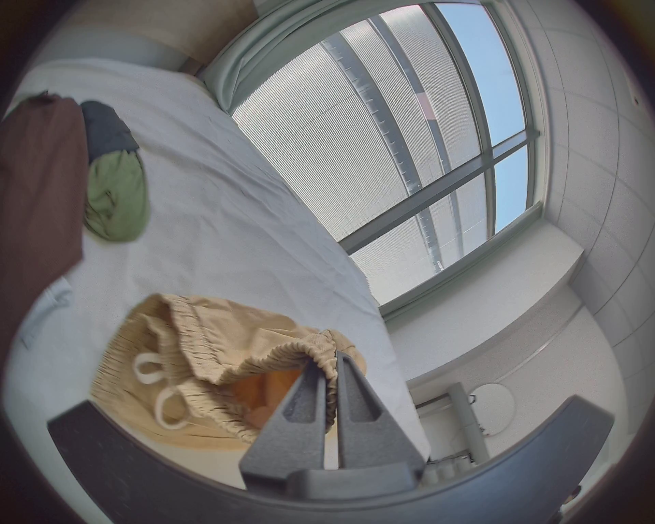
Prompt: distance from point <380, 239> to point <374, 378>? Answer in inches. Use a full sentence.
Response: The distance separating point <380, 239> and point <374, 378> is roughly 45.2 in.

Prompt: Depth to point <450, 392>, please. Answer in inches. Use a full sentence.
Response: Point <450, 392> lies at roughly 57.0 in from the camera.

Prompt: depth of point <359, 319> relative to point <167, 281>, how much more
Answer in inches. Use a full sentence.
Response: Taking point <167, 281> as the reference, point <359, 319> is farther away by 24.1 in.

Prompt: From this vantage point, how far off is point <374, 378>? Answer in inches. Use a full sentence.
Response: The camera's distance to point <374, 378> comes out to 22.0 in.

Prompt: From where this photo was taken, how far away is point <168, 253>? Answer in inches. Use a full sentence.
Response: In this image, the depth of point <168, 253> is roughly 8.0 in.

